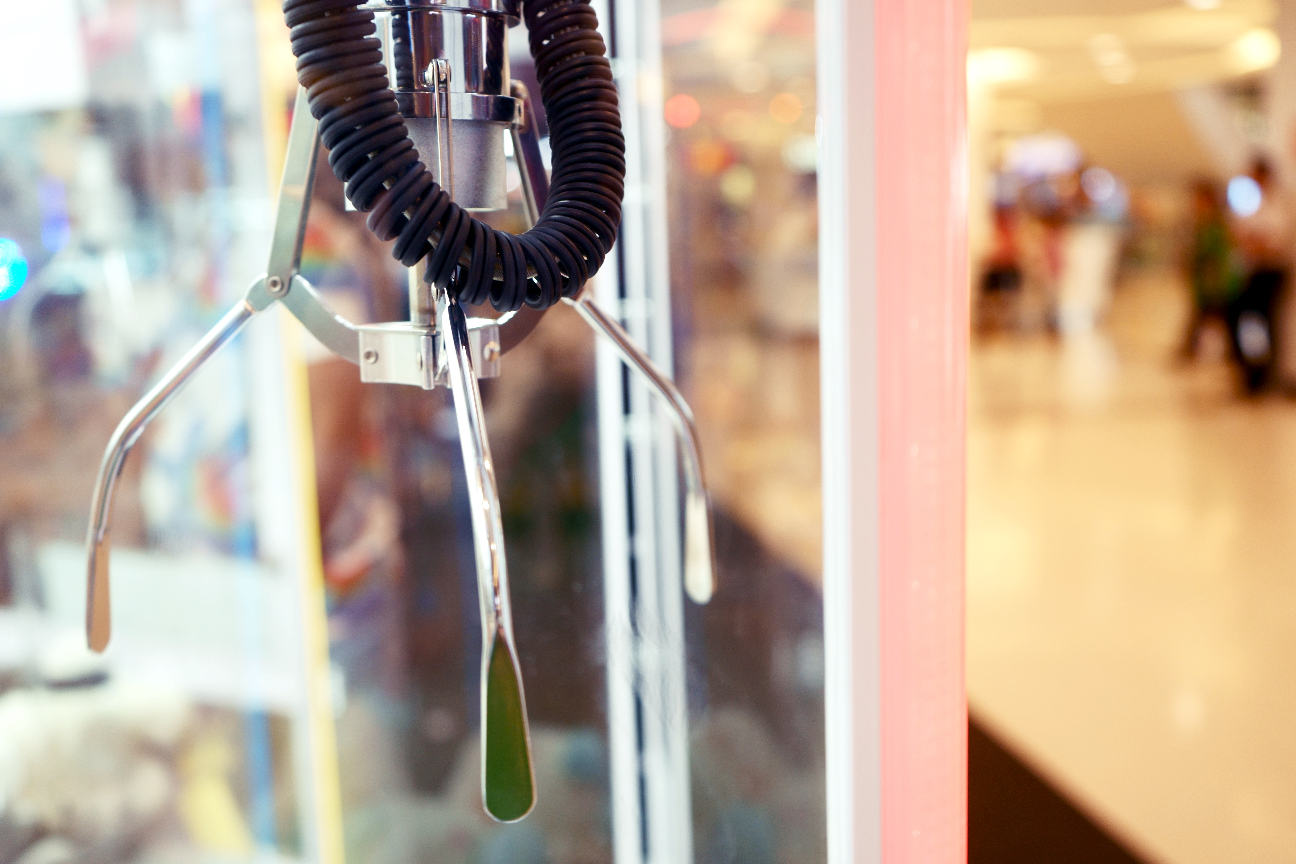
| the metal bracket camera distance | 42.9 cm |
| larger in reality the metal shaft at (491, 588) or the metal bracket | The metal shaft |
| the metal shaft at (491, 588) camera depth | 37.8 cm |
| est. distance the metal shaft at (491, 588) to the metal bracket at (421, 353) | 8.6 cm |
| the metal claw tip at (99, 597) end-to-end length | 3.6 cm |
